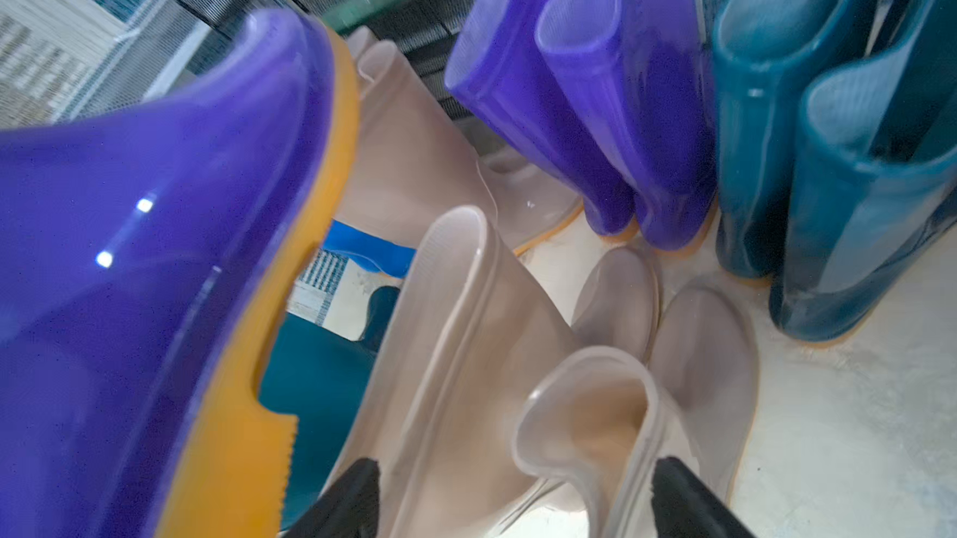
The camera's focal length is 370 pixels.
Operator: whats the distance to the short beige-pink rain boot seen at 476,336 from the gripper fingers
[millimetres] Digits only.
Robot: 84
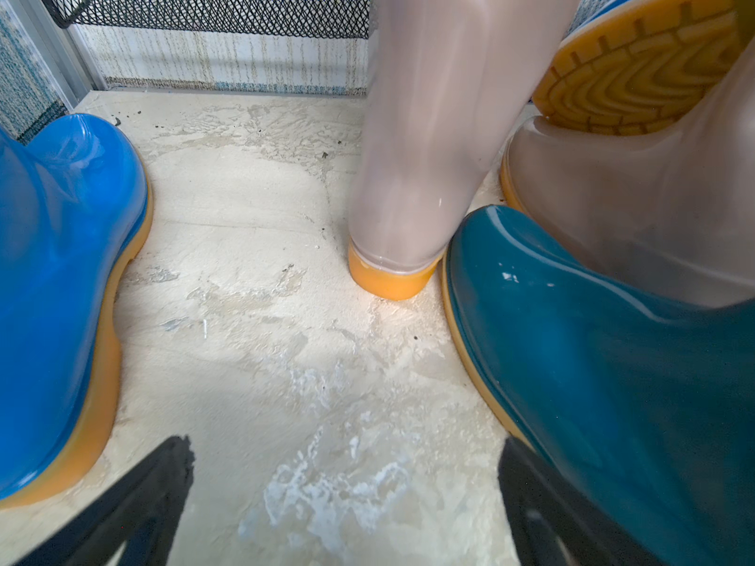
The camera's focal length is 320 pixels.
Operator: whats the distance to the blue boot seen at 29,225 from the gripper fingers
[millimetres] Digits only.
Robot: 158
